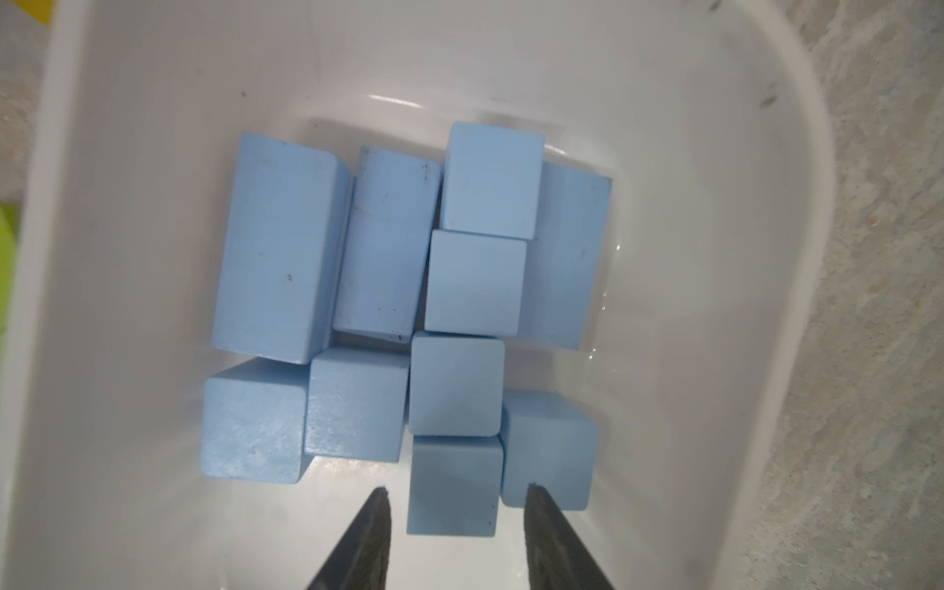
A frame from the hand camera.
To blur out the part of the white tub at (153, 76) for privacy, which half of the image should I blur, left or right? left
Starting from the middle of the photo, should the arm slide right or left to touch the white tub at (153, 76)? left
